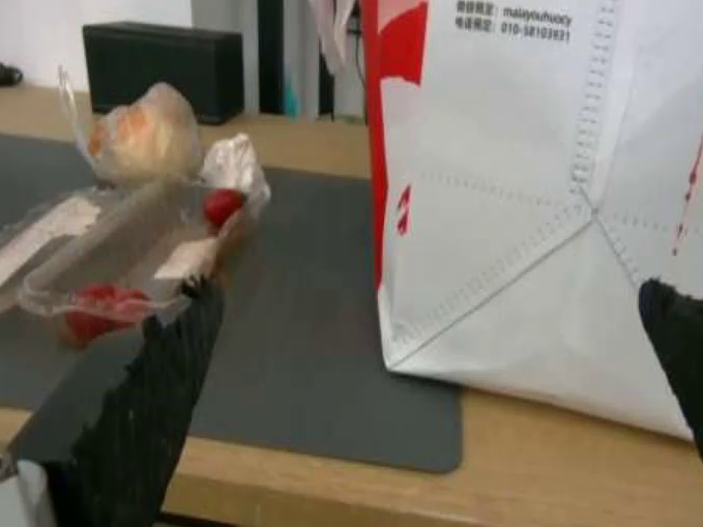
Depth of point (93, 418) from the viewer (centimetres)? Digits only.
7.7
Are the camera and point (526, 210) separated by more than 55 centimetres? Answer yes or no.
no
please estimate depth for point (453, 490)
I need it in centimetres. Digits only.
24.6
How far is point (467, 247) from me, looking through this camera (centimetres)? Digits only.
27.9
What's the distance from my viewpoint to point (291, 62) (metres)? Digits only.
1.080
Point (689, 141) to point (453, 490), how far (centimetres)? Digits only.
17.1
